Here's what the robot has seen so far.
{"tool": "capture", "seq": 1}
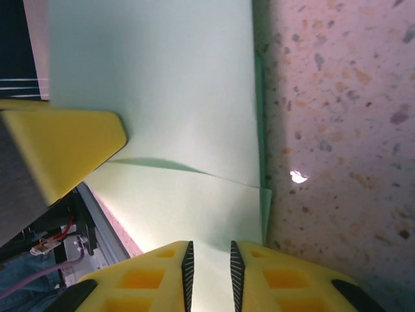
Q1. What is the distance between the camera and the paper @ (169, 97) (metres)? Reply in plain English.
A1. Close to 0.108 meters.

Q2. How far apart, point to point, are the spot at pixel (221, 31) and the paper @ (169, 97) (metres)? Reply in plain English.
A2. Close to 0.036 meters.

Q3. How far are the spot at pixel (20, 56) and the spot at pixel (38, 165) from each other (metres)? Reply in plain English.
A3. Just about 0.591 meters.

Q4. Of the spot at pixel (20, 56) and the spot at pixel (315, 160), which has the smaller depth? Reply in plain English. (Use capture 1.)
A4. The spot at pixel (315, 160) is in front.

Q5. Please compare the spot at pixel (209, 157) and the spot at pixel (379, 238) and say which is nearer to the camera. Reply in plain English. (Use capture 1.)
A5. The spot at pixel (379, 238), by the look of it.

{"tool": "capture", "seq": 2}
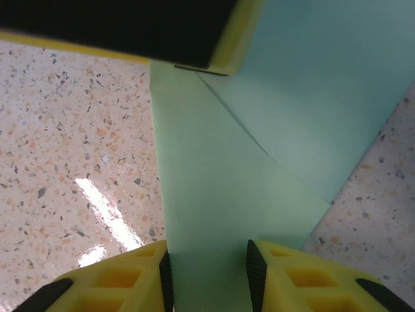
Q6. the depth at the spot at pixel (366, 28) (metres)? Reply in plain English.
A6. It's 0.108 meters away.

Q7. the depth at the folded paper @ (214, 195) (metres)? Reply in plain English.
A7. The depth is 0.109 meters.

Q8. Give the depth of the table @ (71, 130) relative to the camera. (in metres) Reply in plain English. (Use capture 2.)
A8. Close to 0.125 meters.

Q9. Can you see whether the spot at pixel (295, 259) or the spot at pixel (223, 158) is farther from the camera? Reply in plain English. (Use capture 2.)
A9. The spot at pixel (223, 158) lies farther out.

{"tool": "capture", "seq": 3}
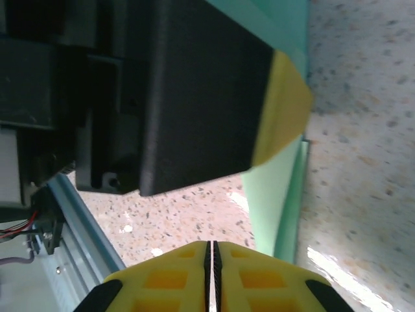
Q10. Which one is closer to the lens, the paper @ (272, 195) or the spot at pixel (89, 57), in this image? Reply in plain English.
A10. The spot at pixel (89, 57) is nearer the lens.

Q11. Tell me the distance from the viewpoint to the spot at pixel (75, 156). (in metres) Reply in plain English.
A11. That's 0.080 meters.

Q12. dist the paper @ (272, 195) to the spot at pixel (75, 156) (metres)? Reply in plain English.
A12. The distance is about 0.098 meters.

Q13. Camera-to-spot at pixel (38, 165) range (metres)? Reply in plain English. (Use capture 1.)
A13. Roughly 0.090 meters from the viewpoint.

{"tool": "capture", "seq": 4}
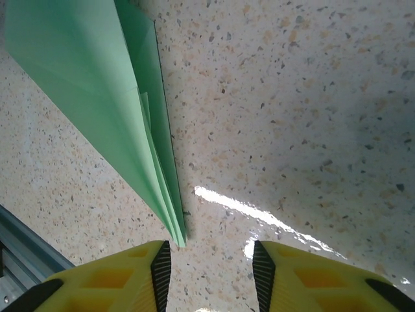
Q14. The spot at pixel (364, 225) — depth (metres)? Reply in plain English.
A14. Estimated at 0.101 meters.

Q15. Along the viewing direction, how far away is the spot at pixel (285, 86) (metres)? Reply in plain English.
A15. Somewhere near 0.111 meters.

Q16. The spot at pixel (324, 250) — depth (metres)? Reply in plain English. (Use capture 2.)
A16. Estimated at 0.103 meters.

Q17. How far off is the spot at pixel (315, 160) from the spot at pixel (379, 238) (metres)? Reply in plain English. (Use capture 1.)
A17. About 0.026 meters.

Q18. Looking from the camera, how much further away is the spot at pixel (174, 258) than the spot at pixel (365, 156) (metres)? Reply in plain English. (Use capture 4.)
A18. Just about 0.062 meters.

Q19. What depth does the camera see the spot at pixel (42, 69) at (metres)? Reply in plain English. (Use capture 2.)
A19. Roughly 0.133 meters.

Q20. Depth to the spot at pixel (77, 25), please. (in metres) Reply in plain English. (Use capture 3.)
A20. Around 0.067 meters.

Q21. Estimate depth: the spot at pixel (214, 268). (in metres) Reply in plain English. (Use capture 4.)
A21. I'd say 0.145 meters.

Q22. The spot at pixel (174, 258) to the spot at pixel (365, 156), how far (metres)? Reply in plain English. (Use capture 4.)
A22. ~0.122 meters

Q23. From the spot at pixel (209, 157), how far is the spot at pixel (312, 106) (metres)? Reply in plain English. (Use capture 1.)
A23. The distance is about 0.043 meters.

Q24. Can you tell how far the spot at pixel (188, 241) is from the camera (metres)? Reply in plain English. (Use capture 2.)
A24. Looks like 0.108 meters.

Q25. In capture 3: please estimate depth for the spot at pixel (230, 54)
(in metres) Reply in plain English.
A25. The depth is 0.069 meters.

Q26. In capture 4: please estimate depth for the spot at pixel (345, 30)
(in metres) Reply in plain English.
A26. 0.097 meters.

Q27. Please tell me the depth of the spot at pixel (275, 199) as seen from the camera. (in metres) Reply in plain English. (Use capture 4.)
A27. Around 0.120 meters.

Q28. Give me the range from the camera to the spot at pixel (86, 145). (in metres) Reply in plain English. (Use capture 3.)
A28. The camera is 0.077 meters from the spot at pixel (86, 145).

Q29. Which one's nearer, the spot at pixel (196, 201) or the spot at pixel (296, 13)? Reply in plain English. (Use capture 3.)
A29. Should be the spot at pixel (296, 13).

